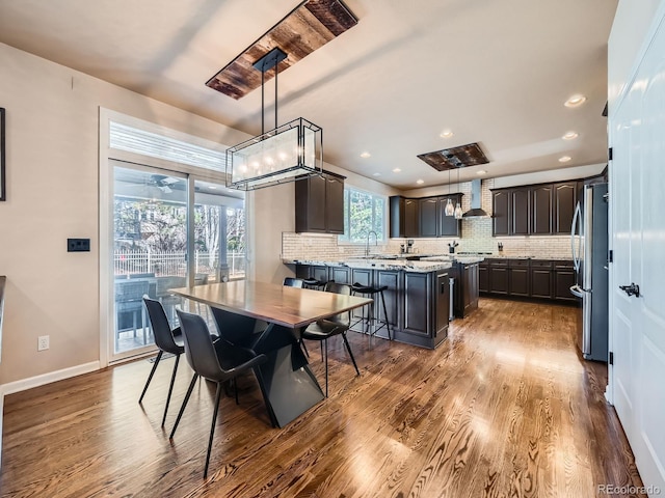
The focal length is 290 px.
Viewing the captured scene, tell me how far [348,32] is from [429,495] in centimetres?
288

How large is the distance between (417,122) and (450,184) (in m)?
3.96

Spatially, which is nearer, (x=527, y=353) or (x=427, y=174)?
(x=527, y=353)

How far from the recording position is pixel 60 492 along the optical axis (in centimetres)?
141

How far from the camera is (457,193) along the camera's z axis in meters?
7.00

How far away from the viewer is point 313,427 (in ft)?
6.21

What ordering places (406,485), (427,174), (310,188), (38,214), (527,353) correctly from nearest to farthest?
(406,485) < (38,214) < (527,353) < (310,188) < (427,174)

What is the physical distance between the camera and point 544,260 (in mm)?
5664

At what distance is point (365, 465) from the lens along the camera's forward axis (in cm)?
158

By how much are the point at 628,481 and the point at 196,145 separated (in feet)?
14.5

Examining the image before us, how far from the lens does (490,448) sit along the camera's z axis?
1.71 meters

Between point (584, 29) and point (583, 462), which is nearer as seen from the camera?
point (583, 462)

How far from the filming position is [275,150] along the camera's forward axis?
7.73ft

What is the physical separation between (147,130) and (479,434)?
396 cm

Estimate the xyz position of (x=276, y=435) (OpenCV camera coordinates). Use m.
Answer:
(-0.35, 1.17, 1.83)

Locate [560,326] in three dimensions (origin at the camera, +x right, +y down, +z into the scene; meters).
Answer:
(3.25, 1.10, 4.16)

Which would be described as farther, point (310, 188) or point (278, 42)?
point (310, 188)

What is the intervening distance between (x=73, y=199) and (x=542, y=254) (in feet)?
25.2

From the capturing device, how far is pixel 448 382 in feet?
8.27

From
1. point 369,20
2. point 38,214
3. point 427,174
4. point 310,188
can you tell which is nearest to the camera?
point 369,20

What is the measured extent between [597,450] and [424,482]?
108 centimetres

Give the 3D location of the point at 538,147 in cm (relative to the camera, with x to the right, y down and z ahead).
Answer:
(325, -160, 460)

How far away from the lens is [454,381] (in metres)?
2.54
